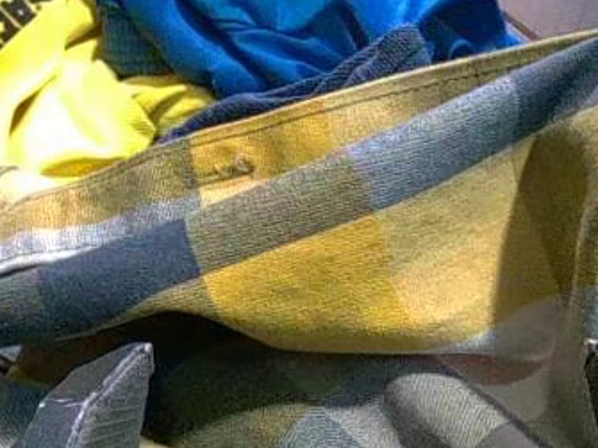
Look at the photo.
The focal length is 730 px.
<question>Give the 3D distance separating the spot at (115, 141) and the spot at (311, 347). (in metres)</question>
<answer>approximately 0.22 meters</answer>
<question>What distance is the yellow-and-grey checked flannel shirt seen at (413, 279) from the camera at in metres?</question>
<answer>approximately 0.14 meters</answer>
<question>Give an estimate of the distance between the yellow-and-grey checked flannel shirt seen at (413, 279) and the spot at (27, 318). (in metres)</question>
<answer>approximately 0.08 meters</answer>
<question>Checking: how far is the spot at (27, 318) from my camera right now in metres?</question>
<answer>approximately 0.16 meters</answer>
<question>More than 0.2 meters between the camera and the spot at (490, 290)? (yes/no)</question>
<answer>no</answer>
